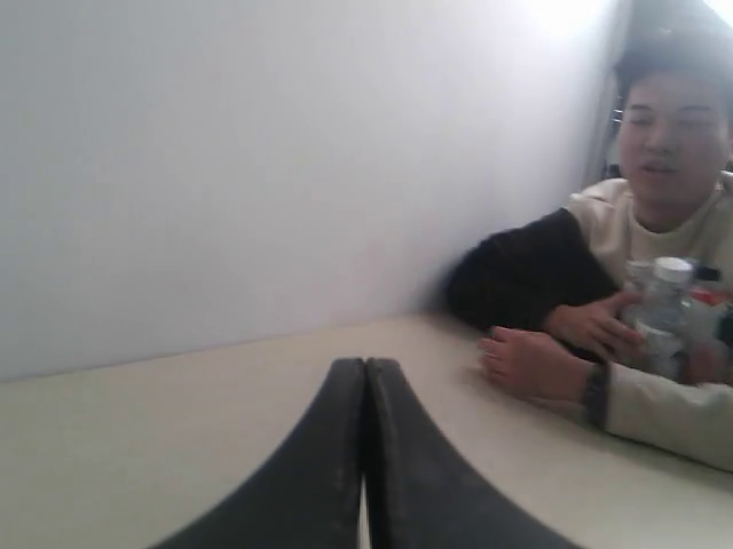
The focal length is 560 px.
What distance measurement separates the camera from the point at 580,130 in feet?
4.201

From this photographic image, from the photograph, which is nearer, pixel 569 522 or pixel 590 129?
pixel 569 522

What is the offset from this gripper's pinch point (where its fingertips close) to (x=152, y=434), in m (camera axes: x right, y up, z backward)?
(-0.221, -0.160, -0.470)

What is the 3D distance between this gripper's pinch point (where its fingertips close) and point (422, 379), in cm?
72.8

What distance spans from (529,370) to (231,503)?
2.408 ft

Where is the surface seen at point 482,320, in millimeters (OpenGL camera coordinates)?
(218, -132, -1039)

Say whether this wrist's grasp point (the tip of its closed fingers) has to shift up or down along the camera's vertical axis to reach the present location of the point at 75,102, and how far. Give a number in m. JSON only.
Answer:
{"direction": "up", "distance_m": 0.193}

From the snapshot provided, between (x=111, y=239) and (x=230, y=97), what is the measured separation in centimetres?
23.5

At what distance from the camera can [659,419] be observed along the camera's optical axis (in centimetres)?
67.8

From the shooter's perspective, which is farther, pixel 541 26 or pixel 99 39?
pixel 541 26

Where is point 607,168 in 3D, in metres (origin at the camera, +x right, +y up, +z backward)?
(0.558, 0.185, -1.304)

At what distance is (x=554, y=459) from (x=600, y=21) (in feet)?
3.105

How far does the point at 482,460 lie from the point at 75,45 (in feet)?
2.066

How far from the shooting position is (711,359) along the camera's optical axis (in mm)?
713

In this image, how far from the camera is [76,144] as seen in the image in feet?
2.097

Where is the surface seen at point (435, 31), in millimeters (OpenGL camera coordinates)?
(116, 356, -924)

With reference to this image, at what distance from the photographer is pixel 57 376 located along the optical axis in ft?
2.243

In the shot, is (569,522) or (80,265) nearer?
(569,522)

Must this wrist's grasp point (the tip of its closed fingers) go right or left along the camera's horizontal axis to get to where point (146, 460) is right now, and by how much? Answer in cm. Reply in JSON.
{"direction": "left", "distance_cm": 21.1}

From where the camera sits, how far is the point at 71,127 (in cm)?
63.1

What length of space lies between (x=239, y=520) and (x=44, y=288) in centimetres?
69.6

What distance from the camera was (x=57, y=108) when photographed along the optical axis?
2.018ft

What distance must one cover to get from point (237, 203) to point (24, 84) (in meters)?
0.288

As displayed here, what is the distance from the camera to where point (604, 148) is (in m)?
1.308

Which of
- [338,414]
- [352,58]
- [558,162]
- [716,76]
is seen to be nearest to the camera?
[338,414]

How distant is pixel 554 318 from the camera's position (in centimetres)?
83.7

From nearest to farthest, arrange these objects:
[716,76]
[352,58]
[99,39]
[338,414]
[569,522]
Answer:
1. [338,414]
2. [569,522]
3. [99,39]
4. [716,76]
5. [352,58]
